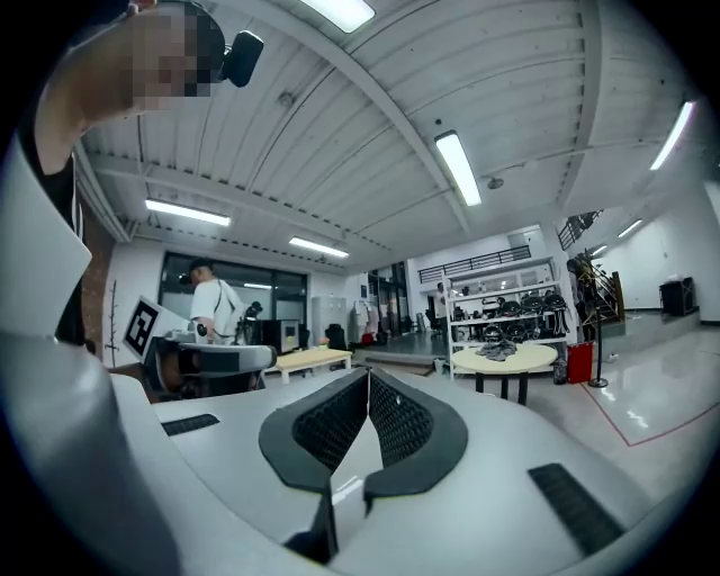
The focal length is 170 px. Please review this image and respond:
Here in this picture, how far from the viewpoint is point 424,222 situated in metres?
2.956

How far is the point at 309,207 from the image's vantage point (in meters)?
2.347

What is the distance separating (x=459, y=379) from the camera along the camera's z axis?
251.9 cm

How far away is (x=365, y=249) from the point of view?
3627 mm

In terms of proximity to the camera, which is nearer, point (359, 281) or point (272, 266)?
point (272, 266)

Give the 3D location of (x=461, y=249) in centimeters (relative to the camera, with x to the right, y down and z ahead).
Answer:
(460.2, -181.9, 745.0)

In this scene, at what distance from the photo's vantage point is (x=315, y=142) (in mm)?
1327

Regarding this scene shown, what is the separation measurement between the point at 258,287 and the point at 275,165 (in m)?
3.205

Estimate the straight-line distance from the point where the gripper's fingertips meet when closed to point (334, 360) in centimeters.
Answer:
217.0

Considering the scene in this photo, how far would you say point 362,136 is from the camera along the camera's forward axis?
1.313m

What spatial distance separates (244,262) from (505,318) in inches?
211.84

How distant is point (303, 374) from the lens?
341.7cm

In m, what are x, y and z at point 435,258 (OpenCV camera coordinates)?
(3.509, -1.448, 8.124)

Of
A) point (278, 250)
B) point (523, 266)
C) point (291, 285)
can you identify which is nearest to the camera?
point (523, 266)

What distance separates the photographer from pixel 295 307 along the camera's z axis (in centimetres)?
438.9

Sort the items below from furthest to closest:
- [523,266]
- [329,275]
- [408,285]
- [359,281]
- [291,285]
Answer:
[408,285]
[359,281]
[329,275]
[291,285]
[523,266]

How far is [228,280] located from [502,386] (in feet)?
17.252

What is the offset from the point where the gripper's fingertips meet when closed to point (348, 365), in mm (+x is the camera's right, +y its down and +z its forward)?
(-238, 1013, 2075)

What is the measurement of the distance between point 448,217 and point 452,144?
1901 millimetres

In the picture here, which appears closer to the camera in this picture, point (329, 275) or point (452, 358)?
point (452, 358)

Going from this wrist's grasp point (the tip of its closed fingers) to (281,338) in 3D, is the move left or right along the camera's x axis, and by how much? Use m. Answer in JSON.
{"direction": "left", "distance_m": 1.083}

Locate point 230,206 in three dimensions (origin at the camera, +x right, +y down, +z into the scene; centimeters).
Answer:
(-207.2, -122.7, 203.1)

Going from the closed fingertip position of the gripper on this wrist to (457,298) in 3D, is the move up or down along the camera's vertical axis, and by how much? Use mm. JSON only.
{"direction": "down", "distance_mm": 149}

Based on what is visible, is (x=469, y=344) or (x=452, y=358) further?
(x=469, y=344)

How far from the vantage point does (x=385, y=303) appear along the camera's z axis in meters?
6.629

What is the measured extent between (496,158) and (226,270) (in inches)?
212.36

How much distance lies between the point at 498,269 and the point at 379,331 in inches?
171.75
